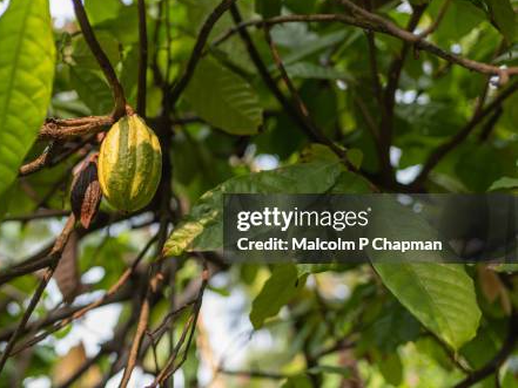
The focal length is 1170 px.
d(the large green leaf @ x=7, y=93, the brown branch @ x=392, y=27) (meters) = 0.5
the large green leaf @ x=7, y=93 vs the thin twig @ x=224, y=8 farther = thin twig
